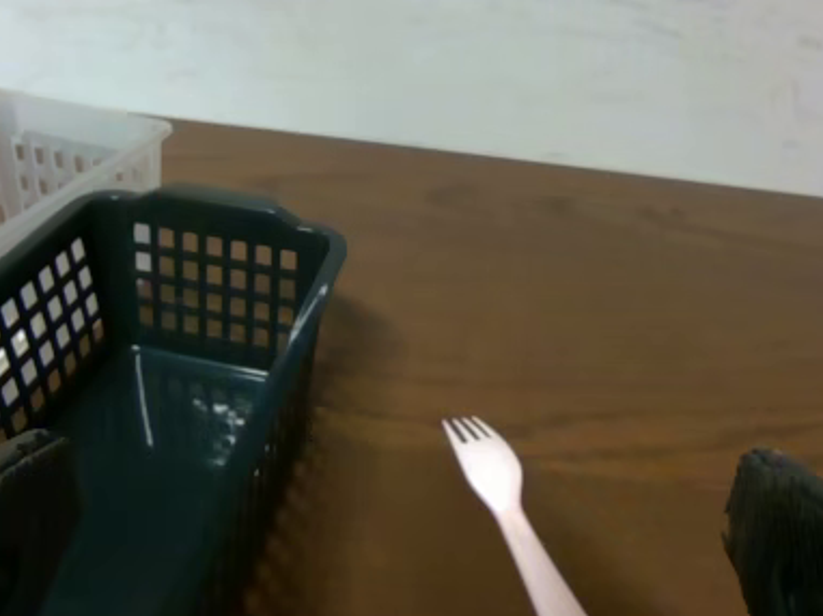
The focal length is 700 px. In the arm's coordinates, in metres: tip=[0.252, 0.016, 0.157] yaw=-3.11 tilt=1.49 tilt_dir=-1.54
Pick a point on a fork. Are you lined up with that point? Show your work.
Fork: pixel (492, 468)
Where the gripper would land if it went straight down: below the picture
Offset right in the picture: about 0.047 m
Offset up in the picture: about 0.154 m
Picture right, in the arm's axes = (cos(yaw), sin(yaw)) = (cos(-3.11), sin(-3.11)) = (-1.000, -0.032)
Picture up, in the arm's axes = (-sin(yaw), cos(yaw)) = (0.032, -1.000)
Move = offset right * picture right + offset up * picture up = 0.047 * (-1.000, -0.032) + 0.154 * (0.032, -1.000) = (-0.042, -0.156) m
Goal = tip + move = (0.252, 0.016) + (-0.042, -0.156) = (0.210, -0.140) m
Distance to move = sqrt((-0.042)^2 + (-0.156)^2) = 0.162 m
Lined up (within 0.02 m)? 0.162 >= 0.02, so no
